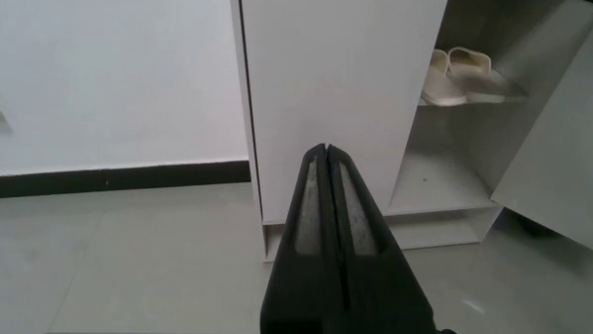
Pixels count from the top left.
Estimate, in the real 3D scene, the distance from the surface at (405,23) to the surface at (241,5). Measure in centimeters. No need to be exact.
approximately 17cm
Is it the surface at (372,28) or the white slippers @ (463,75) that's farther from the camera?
the white slippers @ (463,75)
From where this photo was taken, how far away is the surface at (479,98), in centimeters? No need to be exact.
approximately 46cm
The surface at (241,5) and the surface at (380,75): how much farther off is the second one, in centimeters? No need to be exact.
approximately 7cm
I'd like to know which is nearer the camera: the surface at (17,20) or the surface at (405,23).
the surface at (405,23)
